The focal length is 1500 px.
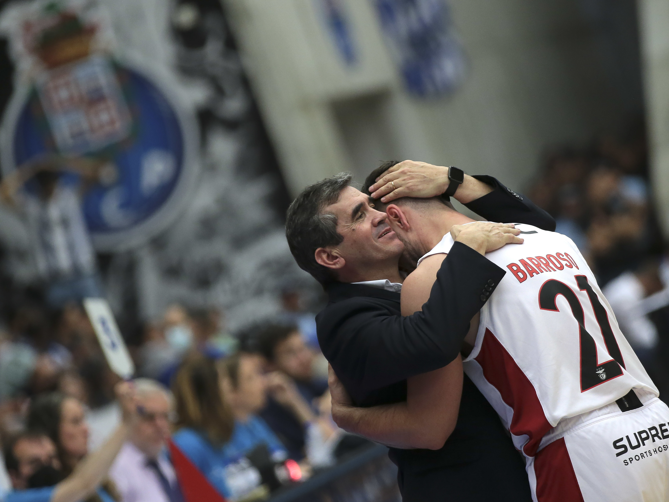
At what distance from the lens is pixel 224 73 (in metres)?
22.5

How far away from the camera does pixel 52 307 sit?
1946 cm

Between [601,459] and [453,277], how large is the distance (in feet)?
2.37

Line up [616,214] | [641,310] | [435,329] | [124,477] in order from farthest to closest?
[616,214] > [641,310] > [124,477] > [435,329]

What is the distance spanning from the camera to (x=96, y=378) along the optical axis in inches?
565

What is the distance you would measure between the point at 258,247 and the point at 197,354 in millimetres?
11994

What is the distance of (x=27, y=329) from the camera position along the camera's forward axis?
688 inches

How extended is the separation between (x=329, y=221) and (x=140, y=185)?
1713 centimetres

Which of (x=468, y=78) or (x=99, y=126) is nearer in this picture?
(x=99, y=126)

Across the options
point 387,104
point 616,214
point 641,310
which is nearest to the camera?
point 641,310

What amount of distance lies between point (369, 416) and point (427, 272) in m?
0.55

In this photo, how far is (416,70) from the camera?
27778 millimetres

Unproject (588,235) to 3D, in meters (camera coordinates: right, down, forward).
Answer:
(3.22, -0.20, 18.93)

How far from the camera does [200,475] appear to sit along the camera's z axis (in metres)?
8.32

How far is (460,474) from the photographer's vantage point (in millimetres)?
4800

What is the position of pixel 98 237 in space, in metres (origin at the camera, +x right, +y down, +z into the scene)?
(-3.43, -0.20, 21.71)

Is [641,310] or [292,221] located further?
[641,310]

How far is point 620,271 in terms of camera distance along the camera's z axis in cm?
1696

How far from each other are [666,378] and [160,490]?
4375 mm

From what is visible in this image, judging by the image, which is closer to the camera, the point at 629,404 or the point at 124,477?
the point at 629,404

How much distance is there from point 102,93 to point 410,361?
700 inches

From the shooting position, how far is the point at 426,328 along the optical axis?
14.2 ft

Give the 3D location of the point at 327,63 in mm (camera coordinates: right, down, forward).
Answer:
(-108, -3081, 24594)
